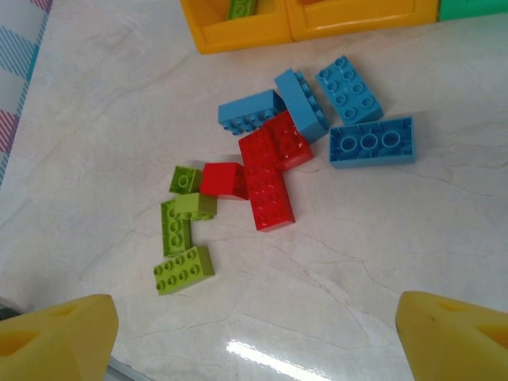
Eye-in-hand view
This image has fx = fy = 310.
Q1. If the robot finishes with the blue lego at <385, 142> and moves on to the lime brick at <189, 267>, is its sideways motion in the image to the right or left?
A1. left

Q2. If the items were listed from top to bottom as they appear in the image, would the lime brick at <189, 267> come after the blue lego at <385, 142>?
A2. yes

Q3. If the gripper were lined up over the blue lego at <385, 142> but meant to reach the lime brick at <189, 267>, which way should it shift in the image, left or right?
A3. left

